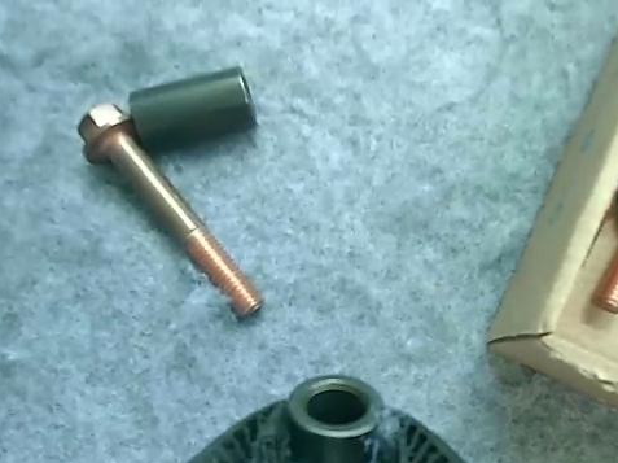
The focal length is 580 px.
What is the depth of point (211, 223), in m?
0.183
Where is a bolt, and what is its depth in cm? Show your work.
Position in the image: (106, 129)
Edges: (88, 111), (239, 317)
Span in the image = √((239 − 88)² + (317 − 111)²) = 255 px
Actual span ≈ 7.3 cm
Distance from the camera = focal length × actual span ÷ span in the image = 580 × 7.3 ÷ 255 = 16.6 cm
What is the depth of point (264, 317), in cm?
18.0
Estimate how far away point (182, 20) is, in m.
0.189
